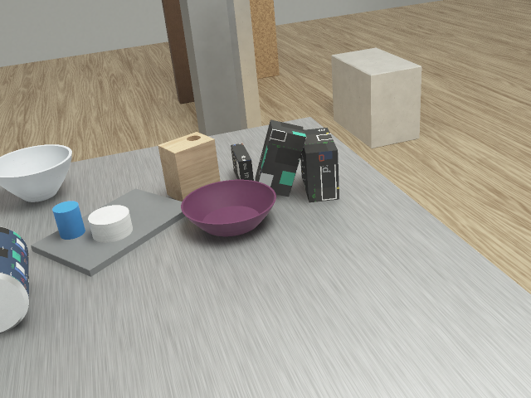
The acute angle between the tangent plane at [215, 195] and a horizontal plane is 53°.
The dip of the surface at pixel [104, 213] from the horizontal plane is 0°.
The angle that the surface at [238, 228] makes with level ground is 53°.
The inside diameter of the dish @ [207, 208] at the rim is 11.8 cm.
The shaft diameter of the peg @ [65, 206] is 3.2 cm.
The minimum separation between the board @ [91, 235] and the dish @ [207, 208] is 1.6 cm.
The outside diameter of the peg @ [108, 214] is 5.1 cm.
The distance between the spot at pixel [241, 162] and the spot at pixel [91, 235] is 22.7 cm.
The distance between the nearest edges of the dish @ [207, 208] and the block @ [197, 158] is 3.0 cm.
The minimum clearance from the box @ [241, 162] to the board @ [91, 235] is 8.4 cm.
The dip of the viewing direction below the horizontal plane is 27°.
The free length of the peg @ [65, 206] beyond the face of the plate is 3.9 cm.
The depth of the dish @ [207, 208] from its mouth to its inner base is 2.9 cm.
